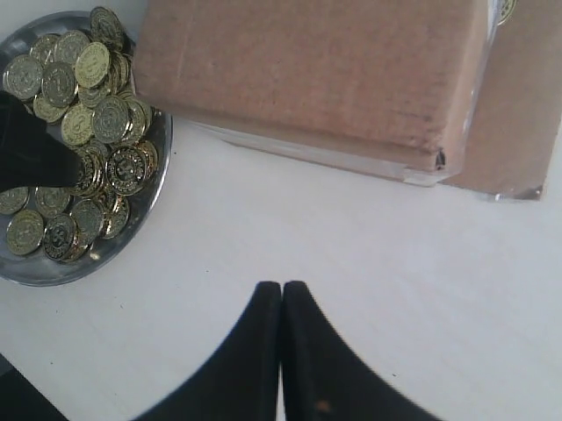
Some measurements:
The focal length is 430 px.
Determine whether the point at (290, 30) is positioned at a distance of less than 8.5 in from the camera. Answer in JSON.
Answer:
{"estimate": true}
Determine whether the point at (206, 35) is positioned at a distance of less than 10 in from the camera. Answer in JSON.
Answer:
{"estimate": true}
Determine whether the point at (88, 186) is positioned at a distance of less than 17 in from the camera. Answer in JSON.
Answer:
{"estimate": true}
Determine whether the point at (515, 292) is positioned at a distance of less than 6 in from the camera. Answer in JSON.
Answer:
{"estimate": false}
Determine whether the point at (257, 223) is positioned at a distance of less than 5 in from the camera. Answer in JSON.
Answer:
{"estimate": false}
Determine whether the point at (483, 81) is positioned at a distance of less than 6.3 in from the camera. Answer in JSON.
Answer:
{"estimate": false}
